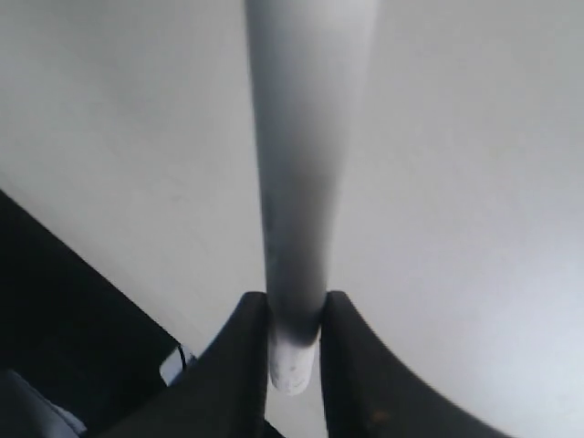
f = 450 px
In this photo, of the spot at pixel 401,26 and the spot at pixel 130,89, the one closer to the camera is the spot at pixel 401,26.
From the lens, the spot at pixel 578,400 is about 253 mm away.
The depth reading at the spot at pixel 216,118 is 201 mm.
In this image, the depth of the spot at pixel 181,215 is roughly 228 mm.
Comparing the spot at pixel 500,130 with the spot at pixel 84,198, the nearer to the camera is the spot at pixel 500,130.
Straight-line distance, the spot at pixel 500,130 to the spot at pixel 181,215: 153 mm.
